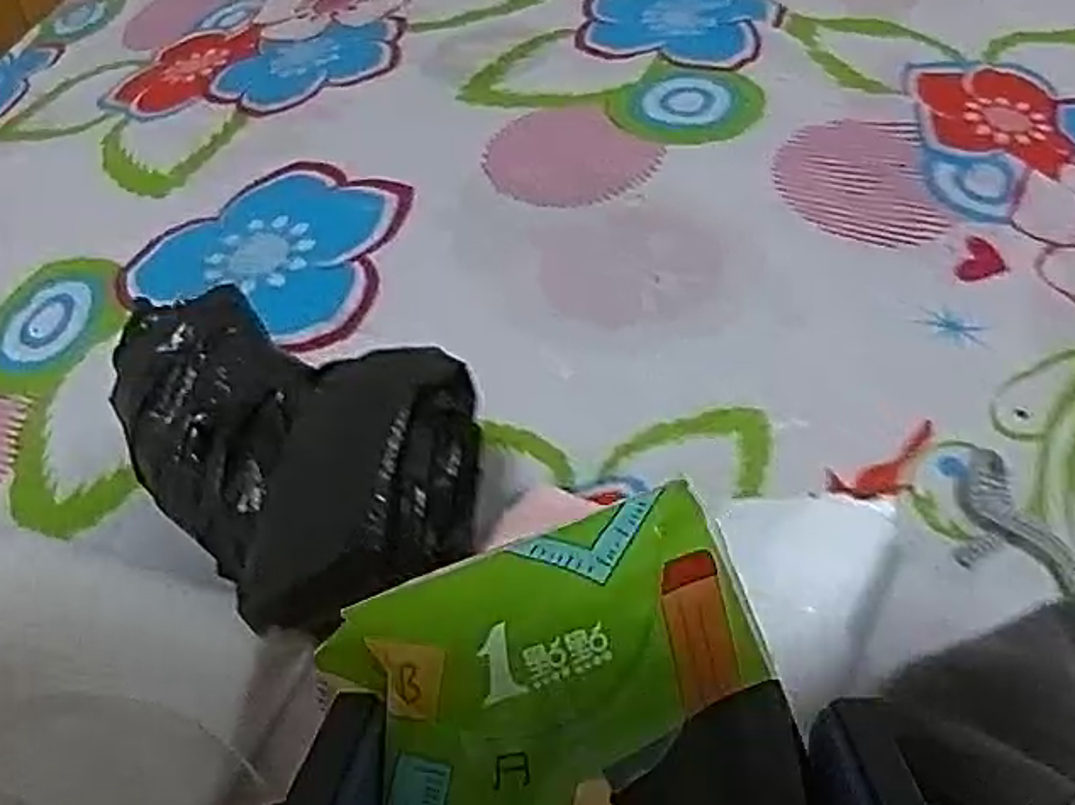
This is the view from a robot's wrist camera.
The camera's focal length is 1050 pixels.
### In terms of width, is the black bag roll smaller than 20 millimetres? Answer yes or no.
no

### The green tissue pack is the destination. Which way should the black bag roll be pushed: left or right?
right

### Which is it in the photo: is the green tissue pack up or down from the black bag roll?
down

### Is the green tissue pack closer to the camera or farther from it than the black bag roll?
closer

